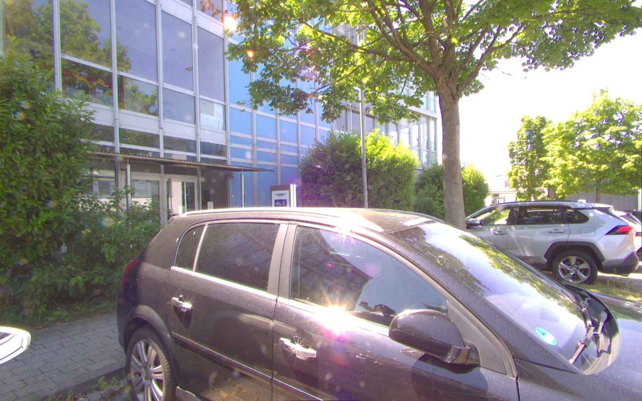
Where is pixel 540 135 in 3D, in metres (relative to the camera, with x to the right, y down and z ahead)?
(16.85, -5.26, 25.26)

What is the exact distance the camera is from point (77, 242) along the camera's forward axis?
507 cm

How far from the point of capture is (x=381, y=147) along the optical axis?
11382 mm

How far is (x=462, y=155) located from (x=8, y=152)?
5983 mm

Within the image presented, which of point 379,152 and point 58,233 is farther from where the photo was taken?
point 379,152

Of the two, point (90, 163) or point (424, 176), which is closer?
point (90, 163)

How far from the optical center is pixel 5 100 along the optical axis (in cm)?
392

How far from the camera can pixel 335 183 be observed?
10816 millimetres

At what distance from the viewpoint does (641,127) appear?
62.1 feet

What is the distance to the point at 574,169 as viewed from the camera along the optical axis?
22.4 meters

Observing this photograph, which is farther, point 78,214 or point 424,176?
point 424,176

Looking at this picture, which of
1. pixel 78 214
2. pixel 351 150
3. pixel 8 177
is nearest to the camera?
pixel 8 177

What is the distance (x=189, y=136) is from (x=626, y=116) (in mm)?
23204

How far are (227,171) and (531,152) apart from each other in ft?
76.1

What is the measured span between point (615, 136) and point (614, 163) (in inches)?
59.2

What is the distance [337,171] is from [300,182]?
3737 mm

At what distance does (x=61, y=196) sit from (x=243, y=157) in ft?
25.7

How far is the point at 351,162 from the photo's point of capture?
35.2ft

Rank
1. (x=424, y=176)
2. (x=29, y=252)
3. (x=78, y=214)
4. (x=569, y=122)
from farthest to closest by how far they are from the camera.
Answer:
(x=569, y=122)
(x=424, y=176)
(x=78, y=214)
(x=29, y=252)

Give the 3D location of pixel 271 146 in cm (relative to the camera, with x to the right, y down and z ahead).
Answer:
(-201, -229, 1312)

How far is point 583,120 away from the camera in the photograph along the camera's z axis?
19923mm

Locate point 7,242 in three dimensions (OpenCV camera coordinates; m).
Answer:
(-3.91, 0.43, 4.09)

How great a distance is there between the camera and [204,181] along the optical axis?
1240 centimetres
